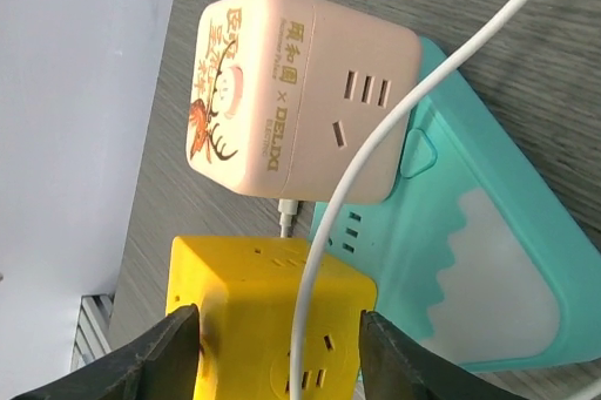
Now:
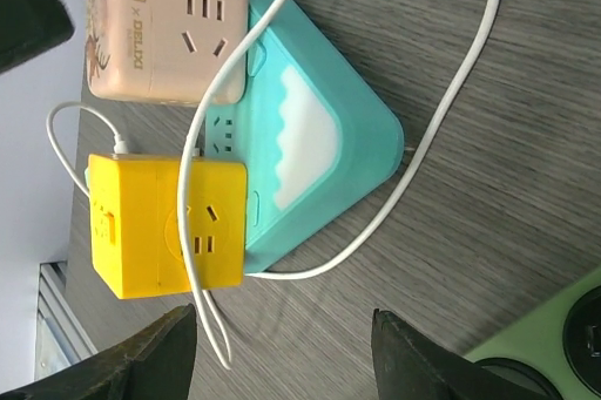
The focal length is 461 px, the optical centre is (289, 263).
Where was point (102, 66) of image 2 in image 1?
[221, 155]
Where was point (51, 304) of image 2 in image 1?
[89, 339]
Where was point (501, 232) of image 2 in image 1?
out of view
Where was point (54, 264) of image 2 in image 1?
[97, 298]
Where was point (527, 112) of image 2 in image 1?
out of view
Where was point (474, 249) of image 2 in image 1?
out of view
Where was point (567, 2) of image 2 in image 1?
out of view
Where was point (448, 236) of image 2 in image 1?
out of view
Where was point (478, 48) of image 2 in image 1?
out of view
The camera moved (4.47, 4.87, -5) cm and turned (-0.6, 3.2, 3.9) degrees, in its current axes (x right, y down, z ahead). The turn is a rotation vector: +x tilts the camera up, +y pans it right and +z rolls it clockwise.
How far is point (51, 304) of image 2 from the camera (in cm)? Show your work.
In image 1: (89, 339)
Lens distortion: small
Without the rotation = (89, 339) rotated by (0.6, -3.2, -3.9) degrees = (64, 351)
Disparity in y = 351 - 304 = 47 px
Pixels from centre = 351 - 263 = 88 px
Depth = (focal length * move down - pixels from centre * move ahead) / disparity = (461 * 4.87 - 88 * (-5)) / 47 = (2245.07 - (-440)) / 47 = 2685.07 / 47 = 57.1 cm
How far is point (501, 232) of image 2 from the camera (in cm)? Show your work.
In image 1: out of view, so can't triangulate
Depth: about 17.1 cm
